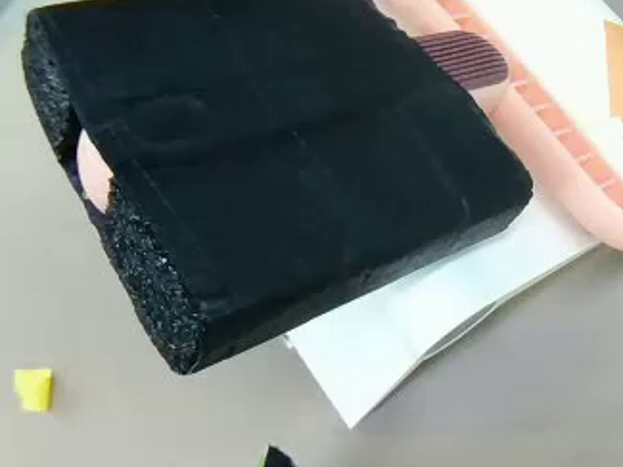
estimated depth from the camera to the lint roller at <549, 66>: 0.186 m.
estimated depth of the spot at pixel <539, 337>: 0.228 m.
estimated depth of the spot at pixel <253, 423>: 0.240 m.
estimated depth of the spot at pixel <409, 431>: 0.230 m.
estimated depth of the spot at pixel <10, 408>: 0.259 m.
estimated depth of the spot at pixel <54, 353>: 0.259 m.
